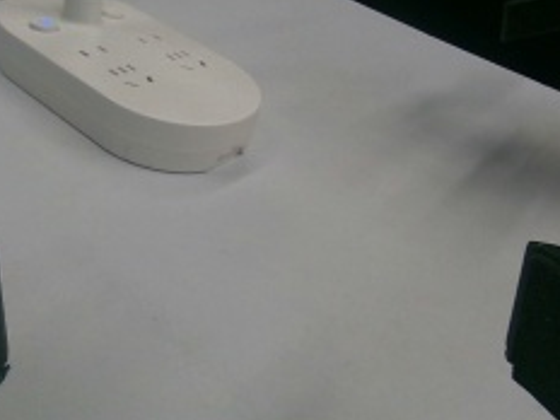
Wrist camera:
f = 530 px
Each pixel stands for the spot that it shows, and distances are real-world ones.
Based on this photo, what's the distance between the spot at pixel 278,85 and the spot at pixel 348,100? 0.055 m.
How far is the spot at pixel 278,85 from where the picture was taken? 0.389 m.
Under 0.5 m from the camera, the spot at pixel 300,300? Yes.
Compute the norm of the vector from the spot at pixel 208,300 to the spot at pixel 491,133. 0.302 m.
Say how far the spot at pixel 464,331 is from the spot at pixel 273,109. 0.187 m.
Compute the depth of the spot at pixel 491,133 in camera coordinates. 0.427 m.
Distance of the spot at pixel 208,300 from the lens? 0.210 m.
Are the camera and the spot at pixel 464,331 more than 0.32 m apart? No.
